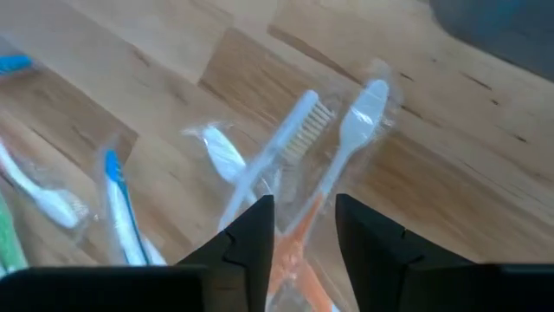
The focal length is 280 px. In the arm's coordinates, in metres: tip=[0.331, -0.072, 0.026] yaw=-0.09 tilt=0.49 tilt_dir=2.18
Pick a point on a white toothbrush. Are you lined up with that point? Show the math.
White toothbrush: pixel (277, 142)
Spot straight below the gripper: (324, 193)
Offset right in the image ≈ -0.025 m
Offset up in the image ≈ 0.026 m
Image right, in the arm's axes = (cos(yaw), sin(yaw)) = (cos(-0.09), sin(-0.09)) = (0.996, -0.090)
Image up, in the arm's axes = (-sin(yaw), cos(yaw)) = (0.090, 0.996)
Move = offset right × image right + offset up × image up = -0.025 × (0.996, -0.090) + 0.026 × (0.090, 0.996) = (-0.023, 0.028) m
New position = tip + move = (0.331, -0.072) + (-0.023, 0.028) = (0.308, -0.044) m
Distance to move = √((-0.023)² + 0.028²) = 0.036 m
Lined up (within 0.02 m)? 0.036 ≥ 0.02, so no
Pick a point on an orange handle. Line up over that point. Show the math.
Orange handle: pixel (293, 254)
Spot straight below the gripper: (324, 193)
Offset right in the image ≈ -0.017 m
Offset up in the image ≈ -0.033 m
Image right, in the arm's axes = (cos(yaw), sin(yaw)) = (cos(-0.09), sin(-0.09)) = (0.996, -0.090)
Image up, in the arm's axes = (-sin(yaw), cos(yaw)) = (0.090, 0.996)
Move = offset right × image right + offset up × image up = -0.017 × (0.996, -0.090) + (-0.033) × (0.090, 0.996) = (-0.020, -0.031) m
New position = tip + move = (0.331, -0.072) + (-0.020, -0.031) = (0.311, -0.103) m
Distance to move = √((-0.020)² + (-0.031)²) = 0.037 m
Lined up before moving (within 0.02 m)? 0.037 ≥ 0.02, so no
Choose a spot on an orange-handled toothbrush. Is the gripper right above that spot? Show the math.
Orange-handled toothbrush: pixel (351, 142)
Spot straight below the gripper: (324, 193)
Offset right in the image ≈ 0.013 m
Offset up in the image ≈ 0.025 m
Image right, in the arm's axes = (cos(yaw), sin(yaw)) = (cos(-0.09), sin(-0.09)) = (0.996, -0.090)
Image up, in the arm's axes = (-sin(yaw), cos(yaw)) = (0.090, 0.996)
Move = offset right × image right + offset up × image up = 0.013 × (0.996, -0.090) + 0.025 × (0.090, 0.996) = (0.015, 0.024) m
New position = tip + move = (0.331, -0.072) + (0.015, 0.024) = (0.346, -0.048) m
Distance to move = √(0.015² + 0.024²) = 0.028 m
Lined up (within 0.02 m)? 0.028 ≥ 0.02, so no
